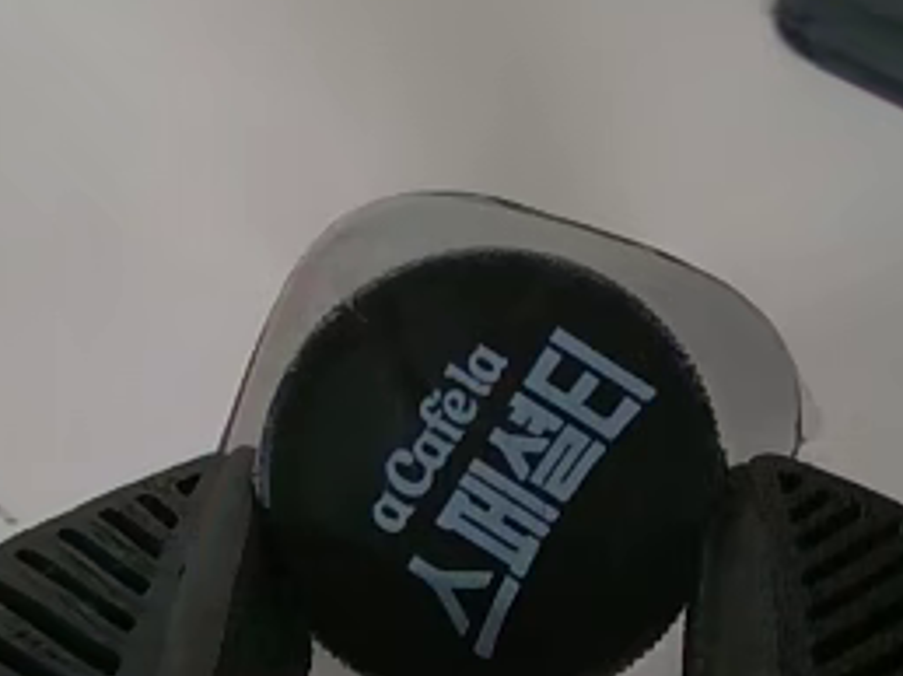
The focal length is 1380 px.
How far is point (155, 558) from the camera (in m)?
0.10
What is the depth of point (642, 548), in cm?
11.1
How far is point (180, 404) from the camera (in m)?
0.32
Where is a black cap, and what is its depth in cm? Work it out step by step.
Pixel: (495, 450)
Opposite edges: (285, 563), (701, 397)
Apparent size = √((701 − 285)² + (563 − 397)²) = 448 px
Actual size ≈ 3.6 cm
Depth = focal length × actual size ÷ apparent size = 1380 × 3.6 ÷ 448 = 11.1 cm
